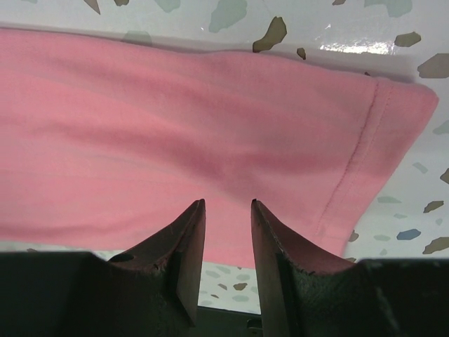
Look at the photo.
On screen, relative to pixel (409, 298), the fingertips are higher.
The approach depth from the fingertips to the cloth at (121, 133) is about 5cm.
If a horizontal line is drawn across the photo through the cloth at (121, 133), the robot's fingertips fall below it.
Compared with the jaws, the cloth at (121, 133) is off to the left.
